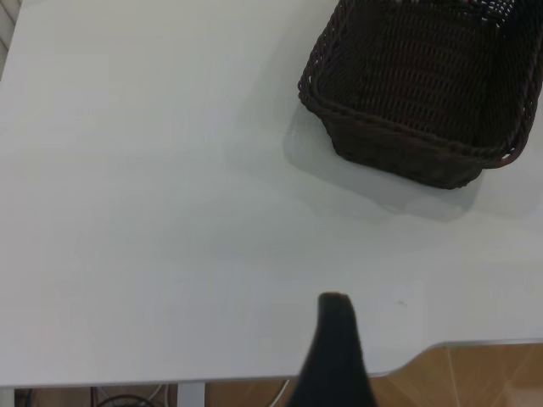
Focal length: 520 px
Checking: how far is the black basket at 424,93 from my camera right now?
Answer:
About 23 in.
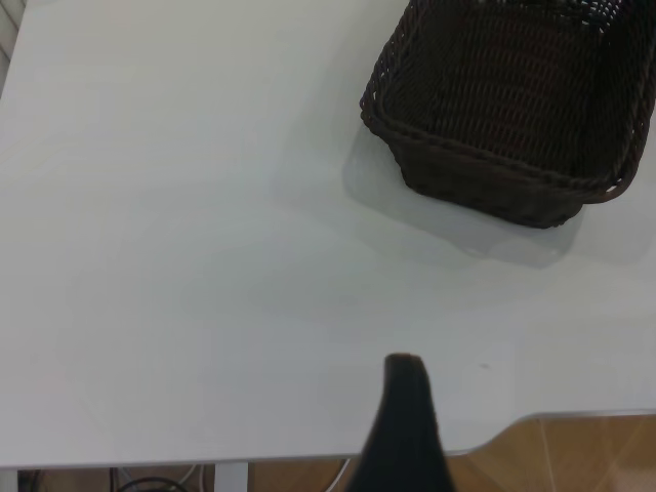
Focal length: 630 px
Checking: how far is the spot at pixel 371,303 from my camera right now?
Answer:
About 20 in.
